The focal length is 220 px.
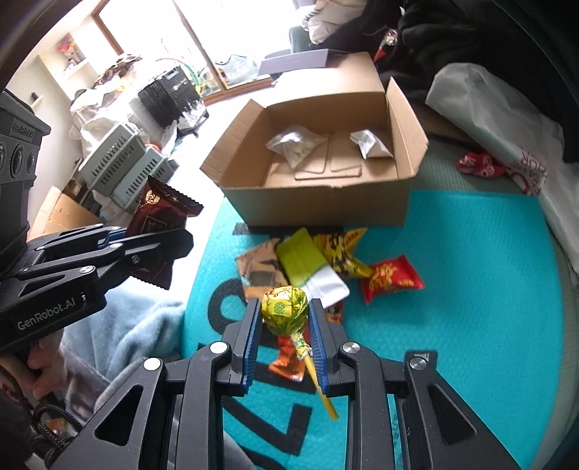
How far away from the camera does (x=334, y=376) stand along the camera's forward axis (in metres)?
0.07

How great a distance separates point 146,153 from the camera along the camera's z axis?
1.15 m

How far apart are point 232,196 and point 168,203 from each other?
0.17 metres

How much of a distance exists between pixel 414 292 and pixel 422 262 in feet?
0.13

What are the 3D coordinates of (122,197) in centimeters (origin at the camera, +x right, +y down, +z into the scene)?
(-103.6, -31.3, 112.3)

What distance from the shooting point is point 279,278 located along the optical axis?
0.26 metres

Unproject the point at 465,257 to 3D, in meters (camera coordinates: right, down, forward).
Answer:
(0.223, 0.013, 0.209)

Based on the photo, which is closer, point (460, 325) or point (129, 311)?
point (460, 325)

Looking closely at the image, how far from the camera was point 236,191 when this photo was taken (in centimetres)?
26.6

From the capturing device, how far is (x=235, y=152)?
0.30m

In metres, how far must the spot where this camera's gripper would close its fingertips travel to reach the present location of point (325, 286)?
0.10

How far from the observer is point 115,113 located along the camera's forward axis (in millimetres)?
1085

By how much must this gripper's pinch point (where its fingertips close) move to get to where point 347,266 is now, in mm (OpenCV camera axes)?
(64, -16, 95)

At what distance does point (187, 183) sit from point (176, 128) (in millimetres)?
649

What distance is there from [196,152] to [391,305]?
1.60 metres

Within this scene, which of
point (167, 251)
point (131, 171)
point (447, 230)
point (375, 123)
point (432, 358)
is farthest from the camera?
point (131, 171)

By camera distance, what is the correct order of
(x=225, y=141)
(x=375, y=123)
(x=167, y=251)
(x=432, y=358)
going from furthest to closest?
(x=375, y=123)
(x=225, y=141)
(x=432, y=358)
(x=167, y=251)

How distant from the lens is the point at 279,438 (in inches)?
7.29

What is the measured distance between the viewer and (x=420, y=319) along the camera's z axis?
200 mm

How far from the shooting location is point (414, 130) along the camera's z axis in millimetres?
189

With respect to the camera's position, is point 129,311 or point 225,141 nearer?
point 129,311

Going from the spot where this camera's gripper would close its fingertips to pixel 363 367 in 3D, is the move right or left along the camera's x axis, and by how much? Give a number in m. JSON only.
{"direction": "right", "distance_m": 0.025}

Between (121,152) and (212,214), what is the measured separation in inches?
46.70

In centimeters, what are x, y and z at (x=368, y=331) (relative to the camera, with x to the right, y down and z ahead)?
(8.9, 9.1, 21.6)

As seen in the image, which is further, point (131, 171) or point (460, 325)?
point (131, 171)

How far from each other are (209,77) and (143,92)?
1.19 m

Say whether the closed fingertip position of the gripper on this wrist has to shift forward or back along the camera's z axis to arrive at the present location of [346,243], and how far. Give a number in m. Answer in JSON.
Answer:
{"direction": "forward", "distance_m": 0.107}
